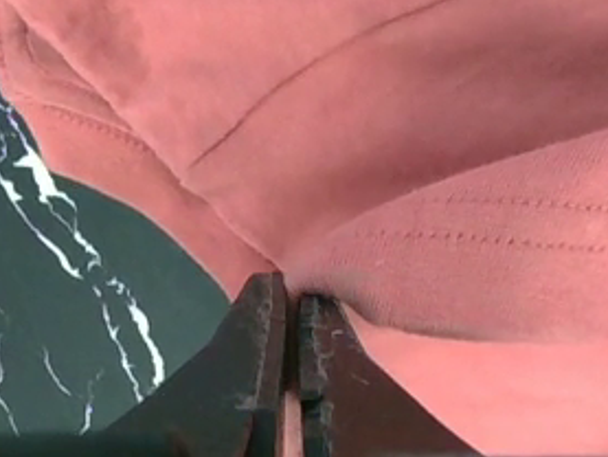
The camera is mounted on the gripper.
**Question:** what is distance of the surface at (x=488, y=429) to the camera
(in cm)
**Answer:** 20.3 cm

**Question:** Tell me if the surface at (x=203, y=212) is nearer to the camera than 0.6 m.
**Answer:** yes

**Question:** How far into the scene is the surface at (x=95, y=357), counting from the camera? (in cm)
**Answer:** 26.9 cm

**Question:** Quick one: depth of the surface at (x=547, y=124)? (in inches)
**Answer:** 7.7 in

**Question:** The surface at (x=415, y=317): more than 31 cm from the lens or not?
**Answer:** no

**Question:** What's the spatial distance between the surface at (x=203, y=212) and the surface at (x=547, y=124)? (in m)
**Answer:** 0.093 m

